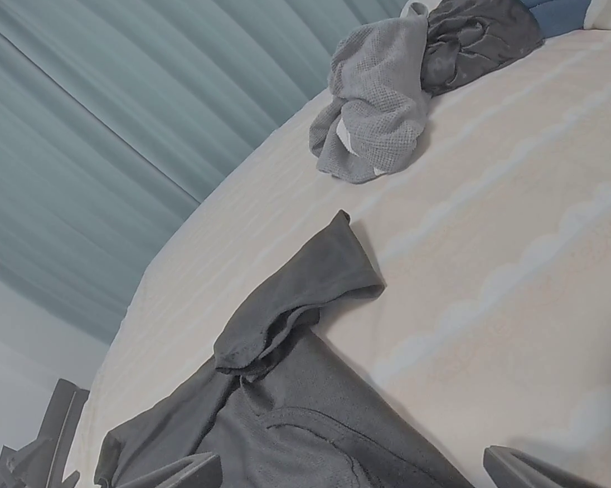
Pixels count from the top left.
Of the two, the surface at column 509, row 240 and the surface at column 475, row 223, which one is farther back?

the surface at column 475, row 223

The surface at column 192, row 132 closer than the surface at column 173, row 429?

nope

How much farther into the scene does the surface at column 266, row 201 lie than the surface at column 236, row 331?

11 inches

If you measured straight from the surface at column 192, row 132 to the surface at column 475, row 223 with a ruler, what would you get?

61 inches

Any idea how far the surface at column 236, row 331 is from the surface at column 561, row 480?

8 inches

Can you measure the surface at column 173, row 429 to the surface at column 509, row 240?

13 inches

